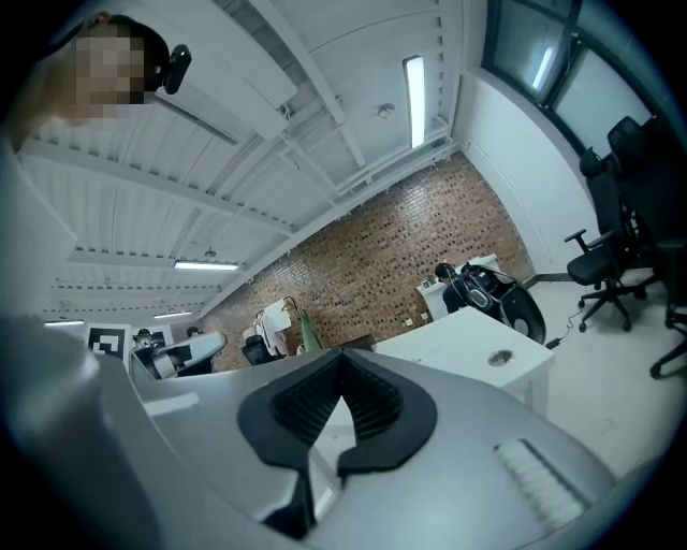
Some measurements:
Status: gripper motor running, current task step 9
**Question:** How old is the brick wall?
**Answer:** I can't tell the brick wall's age from a photo.

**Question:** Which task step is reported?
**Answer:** Step 9

**Question:** Point (355, 219) from the table at (461, 337), distance? Answer in m.
**Answer:** Just about 2.37 m.

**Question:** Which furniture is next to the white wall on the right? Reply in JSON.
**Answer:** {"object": "black office chairs", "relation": "next to", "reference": "white wall"}

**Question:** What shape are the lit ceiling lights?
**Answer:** Long, thin rectangles

**Question:** Would point (427, 230) be more than 4 m from the camera in this shot?
**Answer:** Nope.

**Question:** Which is at less depth: point (339, 272) or the table at (461, 337)?
**Answer:** Going with the table at (461, 337).

**Question:** Work out how far point (355, 219) is from the camera's viewpoint. Answer in m.
**Answer:** 2.57 m.

